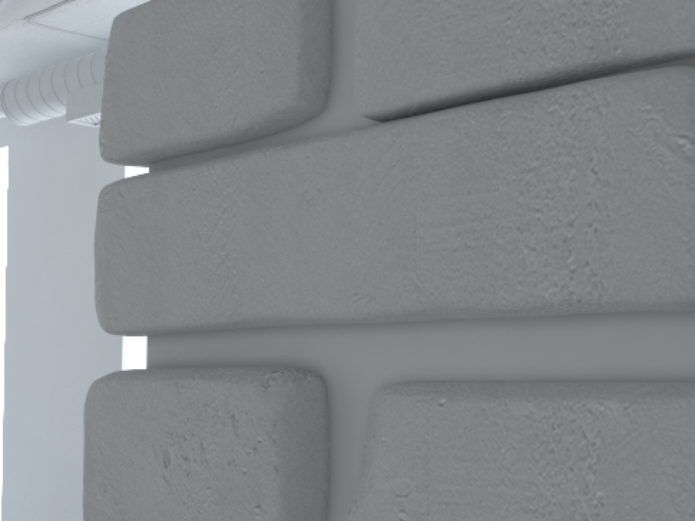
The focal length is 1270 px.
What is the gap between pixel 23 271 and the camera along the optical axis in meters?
7.11

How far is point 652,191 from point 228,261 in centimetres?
16

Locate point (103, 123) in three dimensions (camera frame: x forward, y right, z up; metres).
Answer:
(0.50, -0.10, 0.05)

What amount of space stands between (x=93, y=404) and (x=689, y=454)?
0.24m

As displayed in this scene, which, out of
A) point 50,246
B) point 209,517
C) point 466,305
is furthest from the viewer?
point 50,246

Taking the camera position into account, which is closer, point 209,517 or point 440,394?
point 440,394

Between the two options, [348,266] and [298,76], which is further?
[298,76]

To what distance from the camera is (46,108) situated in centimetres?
583

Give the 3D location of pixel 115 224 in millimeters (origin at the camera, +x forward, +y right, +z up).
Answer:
(490, -90, 14)

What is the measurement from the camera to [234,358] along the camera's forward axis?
1.52 feet

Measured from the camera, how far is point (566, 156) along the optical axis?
1.14ft

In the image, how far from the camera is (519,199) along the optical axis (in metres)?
0.36

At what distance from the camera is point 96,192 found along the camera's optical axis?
6645mm

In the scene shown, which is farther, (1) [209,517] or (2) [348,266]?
(1) [209,517]

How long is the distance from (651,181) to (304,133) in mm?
150

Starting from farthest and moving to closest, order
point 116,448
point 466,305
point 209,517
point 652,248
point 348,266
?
point 116,448
point 209,517
point 348,266
point 466,305
point 652,248

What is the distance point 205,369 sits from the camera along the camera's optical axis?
453mm

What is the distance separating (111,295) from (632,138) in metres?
0.23

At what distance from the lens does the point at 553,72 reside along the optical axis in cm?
36

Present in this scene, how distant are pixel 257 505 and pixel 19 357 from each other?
692 cm

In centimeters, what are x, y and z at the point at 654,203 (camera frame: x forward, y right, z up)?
(33, 8, 1)

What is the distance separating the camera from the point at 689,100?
0.33 metres

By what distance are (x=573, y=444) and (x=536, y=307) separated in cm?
4
